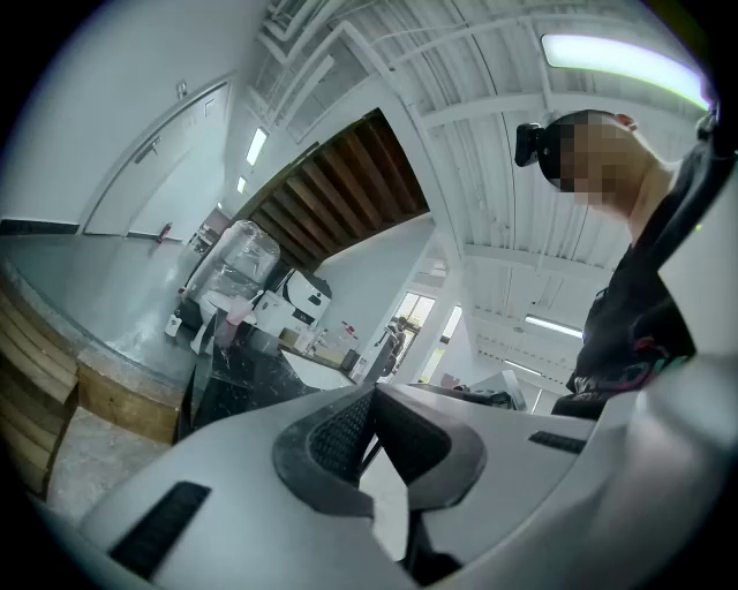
### From this vantage point, how far off is the surface at x=266, y=286?
[1] 0.83 m
[2] 1.25 m
[3] 1.90 m
[3] 1.90 m

### Based on this photo, what's the distance between the surface at x=298, y=213 and the surface at x=509, y=339?
[1] 5.08 m
[2] 7.54 m
[3] 2.31 m
[4] 3.43 m
[1] 5.08 m

### If I'm looking through this camera, how far away is the surface at x=298, y=213?
[1] 2.09 m
[2] 1.48 m
[1] 2.09 m

### What depth does the camera see the surface at x=476, y=368 at?
[1] 0.77 m
[2] 1.45 m
[3] 5.14 m
[4] 2.73 m
[3] 5.14 m

### Report the depth value at the surface at x=489, y=316.
[1] 1.53 m
[2] 3.29 m
[3] 2.24 m
[2] 3.29 m

### How much farther off is the surface at x=509, y=339 than the surface at x=247, y=376?
[1] 1.70 m
[2] 6.17 m
[3] 3.24 m
[4] 0.89 m
[3] 3.24 m

### Guess how far the surface at x=329, y=278 is from the lens.
[1] 2.52 m
[2] 0.73 m
[3] 1.67 m
[4] 1.10 m
[1] 2.52 m

